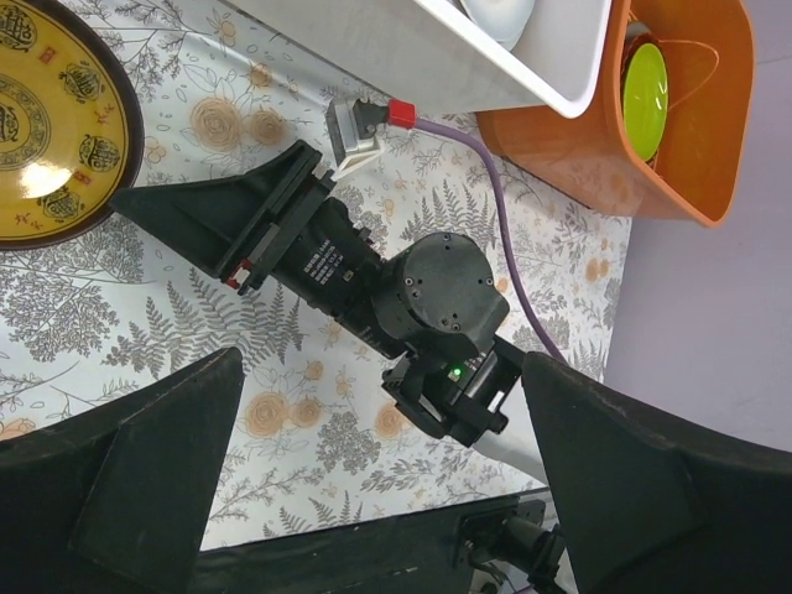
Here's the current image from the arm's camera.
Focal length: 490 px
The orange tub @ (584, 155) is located 42.0 centimeters from the end effector's fingertips.
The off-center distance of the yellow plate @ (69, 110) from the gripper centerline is 19.7 centimeters to the left.
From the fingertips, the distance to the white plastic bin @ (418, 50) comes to 26.3 centimeters.
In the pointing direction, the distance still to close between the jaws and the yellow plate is 20.0 centimeters.
